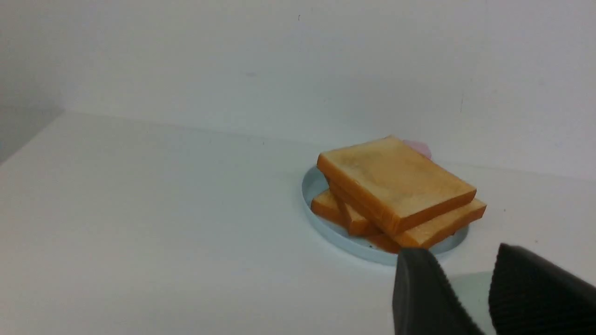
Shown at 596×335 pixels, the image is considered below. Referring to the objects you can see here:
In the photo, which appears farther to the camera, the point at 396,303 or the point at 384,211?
the point at 384,211

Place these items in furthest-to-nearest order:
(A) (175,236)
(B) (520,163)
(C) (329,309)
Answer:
(B) (520,163) → (A) (175,236) → (C) (329,309)

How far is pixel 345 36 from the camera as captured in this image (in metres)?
0.507

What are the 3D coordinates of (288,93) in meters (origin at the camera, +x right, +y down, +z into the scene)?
(-0.015, -0.102, 0.541)

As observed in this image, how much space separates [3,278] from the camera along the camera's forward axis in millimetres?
306

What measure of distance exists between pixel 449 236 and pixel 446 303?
0.336 meters

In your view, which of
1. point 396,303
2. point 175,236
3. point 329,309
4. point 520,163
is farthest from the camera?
point 520,163

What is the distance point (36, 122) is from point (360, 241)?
0.410 meters

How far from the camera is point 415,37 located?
512mm

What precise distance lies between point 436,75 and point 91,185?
424mm

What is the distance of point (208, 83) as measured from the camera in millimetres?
529

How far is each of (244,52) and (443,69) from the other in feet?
0.825

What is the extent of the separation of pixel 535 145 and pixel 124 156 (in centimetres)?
55.1

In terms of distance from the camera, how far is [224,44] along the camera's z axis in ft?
1.655

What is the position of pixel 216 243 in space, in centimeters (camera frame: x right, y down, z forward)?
(-7.6, 6.4, 38.3)

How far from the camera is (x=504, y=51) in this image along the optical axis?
0.527 metres

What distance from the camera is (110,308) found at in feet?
0.989

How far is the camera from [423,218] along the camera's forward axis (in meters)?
0.377

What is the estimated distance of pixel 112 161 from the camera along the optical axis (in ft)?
1.536

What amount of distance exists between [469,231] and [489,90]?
0.643 feet

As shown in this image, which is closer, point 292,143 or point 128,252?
point 128,252

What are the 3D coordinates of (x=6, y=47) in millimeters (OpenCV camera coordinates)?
(-343, -147, 492)

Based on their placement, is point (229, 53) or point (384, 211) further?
point (229, 53)
